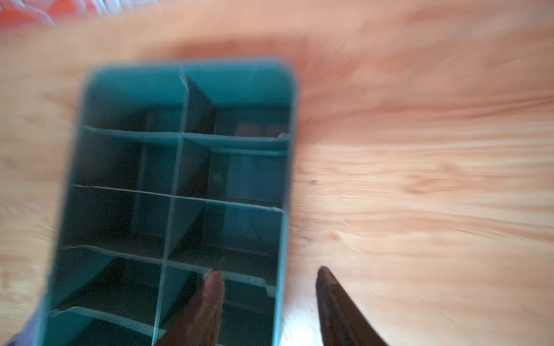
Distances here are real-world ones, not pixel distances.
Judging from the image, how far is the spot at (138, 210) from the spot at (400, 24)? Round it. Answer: ~42 centimetres.
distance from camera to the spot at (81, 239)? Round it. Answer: ~23 centimetres.
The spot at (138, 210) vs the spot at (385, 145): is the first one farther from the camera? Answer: Yep.
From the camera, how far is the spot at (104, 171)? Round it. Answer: ~24 centimetres.
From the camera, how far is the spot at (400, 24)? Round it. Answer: ~24 centimetres.
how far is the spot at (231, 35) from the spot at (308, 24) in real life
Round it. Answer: ~11 centimetres.
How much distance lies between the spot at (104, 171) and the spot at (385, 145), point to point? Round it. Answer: ~34 centimetres.
